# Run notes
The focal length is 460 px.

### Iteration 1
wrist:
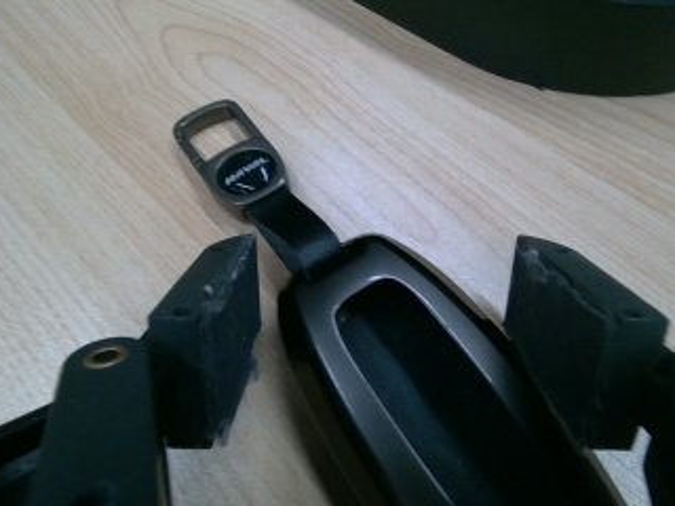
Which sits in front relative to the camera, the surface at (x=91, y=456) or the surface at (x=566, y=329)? The surface at (x=91, y=456), by the look of it.
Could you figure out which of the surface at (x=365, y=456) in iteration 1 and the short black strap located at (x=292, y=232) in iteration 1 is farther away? Farther: the short black strap located at (x=292, y=232) in iteration 1
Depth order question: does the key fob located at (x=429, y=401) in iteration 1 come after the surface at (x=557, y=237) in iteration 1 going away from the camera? no

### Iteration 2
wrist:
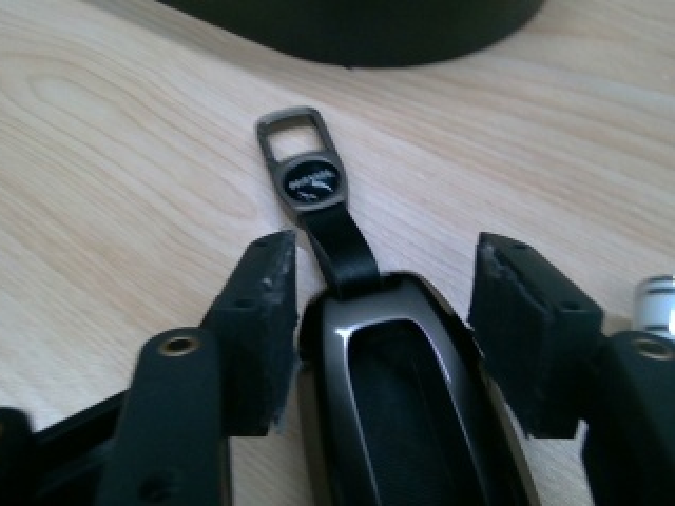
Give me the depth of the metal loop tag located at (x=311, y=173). 12.8 cm from the camera.
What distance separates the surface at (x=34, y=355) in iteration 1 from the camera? Around 10.6 cm.
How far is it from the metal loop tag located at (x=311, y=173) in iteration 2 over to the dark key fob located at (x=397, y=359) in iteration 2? Somewhere around 6.2 cm.
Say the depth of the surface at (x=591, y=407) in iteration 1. It's 6.7 cm away.
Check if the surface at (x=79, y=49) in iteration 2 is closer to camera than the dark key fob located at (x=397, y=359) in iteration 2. no
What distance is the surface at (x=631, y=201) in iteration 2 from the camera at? Close to 13.0 cm.
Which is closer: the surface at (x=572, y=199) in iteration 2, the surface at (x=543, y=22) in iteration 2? The surface at (x=572, y=199) in iteration 2 is closer to the camera.
